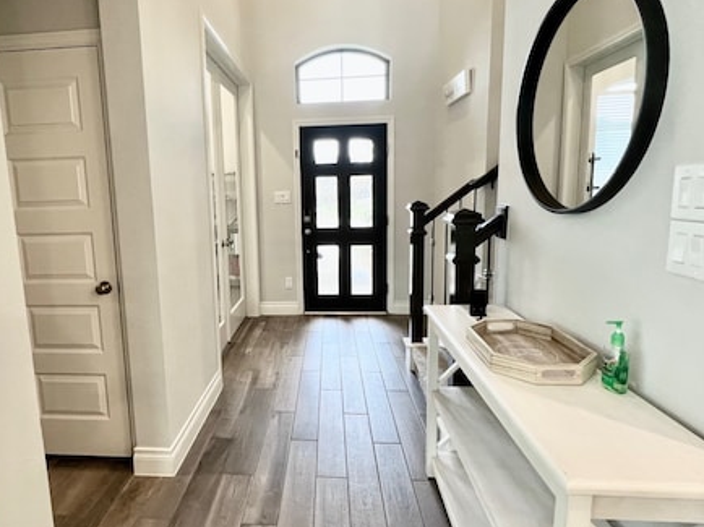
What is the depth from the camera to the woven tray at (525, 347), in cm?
125.4
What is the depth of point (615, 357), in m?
1.078
